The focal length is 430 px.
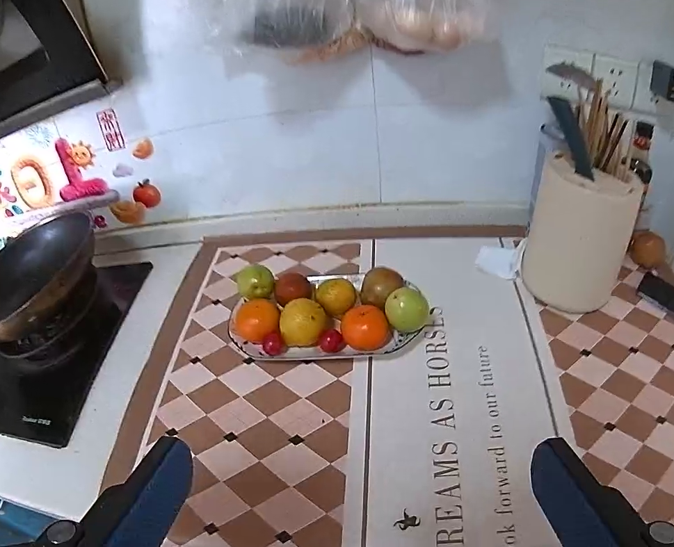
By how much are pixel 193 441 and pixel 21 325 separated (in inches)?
13.12

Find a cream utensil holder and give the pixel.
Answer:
[579, 237]

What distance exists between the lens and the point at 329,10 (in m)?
0.489

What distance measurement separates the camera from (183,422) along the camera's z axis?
510mm

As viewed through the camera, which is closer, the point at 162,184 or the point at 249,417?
the point at 249,417

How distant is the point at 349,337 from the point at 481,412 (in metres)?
0.190

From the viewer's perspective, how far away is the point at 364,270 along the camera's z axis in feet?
2.308

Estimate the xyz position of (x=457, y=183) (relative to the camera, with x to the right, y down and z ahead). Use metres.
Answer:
(0.210, -0.162, 0.731)

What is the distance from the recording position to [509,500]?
38.3 centimetres

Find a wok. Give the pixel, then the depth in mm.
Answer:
[28,280], 689 mm

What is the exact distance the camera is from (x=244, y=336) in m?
0.571

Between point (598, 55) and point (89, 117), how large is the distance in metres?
0.880

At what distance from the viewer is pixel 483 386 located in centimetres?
50.4

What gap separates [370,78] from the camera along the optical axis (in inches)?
24.46

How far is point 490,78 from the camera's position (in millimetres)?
598

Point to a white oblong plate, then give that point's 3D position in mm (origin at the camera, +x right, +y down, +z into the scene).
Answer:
(252, 350), at (-114, 103, 567)

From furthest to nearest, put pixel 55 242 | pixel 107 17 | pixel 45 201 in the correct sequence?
pixel 45 201
pixel 55 242
pixel 107 17

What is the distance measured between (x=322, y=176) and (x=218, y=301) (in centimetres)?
27.8

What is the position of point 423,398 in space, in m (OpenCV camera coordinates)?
(0.106, 0.152, 0.503)

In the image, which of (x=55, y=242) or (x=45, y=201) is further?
(x=45, y=201)
